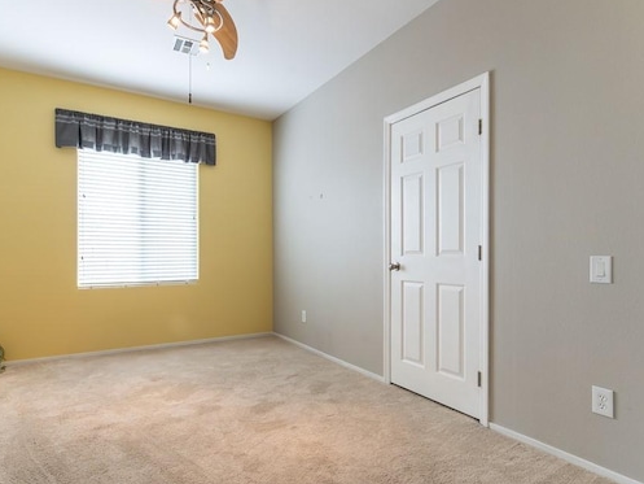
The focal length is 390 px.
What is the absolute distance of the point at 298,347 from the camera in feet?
14.6

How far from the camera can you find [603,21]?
2003mm

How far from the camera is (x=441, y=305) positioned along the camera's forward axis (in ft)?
9.17

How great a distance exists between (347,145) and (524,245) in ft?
6.47

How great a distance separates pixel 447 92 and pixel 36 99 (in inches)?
149

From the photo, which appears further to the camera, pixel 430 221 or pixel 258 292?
pixel 258 292

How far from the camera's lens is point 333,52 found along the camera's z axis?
3501 mm

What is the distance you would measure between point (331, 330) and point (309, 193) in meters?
1.51

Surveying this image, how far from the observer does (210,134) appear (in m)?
4.71

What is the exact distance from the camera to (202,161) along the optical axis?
462 cm

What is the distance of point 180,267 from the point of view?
452 centimetres

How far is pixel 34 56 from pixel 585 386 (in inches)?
186

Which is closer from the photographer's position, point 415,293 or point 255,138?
point 415,293

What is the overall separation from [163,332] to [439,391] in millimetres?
3058

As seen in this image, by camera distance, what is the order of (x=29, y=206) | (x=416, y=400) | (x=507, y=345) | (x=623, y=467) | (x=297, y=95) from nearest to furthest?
(x=623, y=467), (x=507, y=345), (x=416, y=400), (x=29, y=206), (x=297, y=95)

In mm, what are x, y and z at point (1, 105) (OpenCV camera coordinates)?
(-3029, -1285, 3569)

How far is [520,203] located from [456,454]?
1420mm

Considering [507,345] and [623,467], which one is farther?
[507,345]

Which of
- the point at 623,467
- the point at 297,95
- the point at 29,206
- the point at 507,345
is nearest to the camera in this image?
the point at 623,467

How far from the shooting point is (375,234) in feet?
11.3

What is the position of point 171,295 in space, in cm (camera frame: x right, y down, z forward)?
(-174, 62, 442)

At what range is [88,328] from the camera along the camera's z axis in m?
3.91

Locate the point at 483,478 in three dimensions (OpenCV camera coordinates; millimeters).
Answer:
(756, 1110, 1867)
